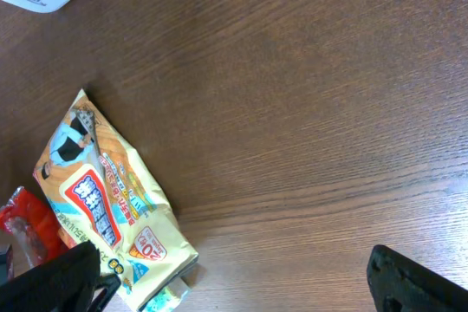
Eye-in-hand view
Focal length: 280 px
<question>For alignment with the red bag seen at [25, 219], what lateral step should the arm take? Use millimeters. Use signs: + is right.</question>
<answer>-247</answer>
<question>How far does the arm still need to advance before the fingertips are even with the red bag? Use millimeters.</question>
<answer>196</answer>
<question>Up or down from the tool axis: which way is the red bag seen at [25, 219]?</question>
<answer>down</answer>
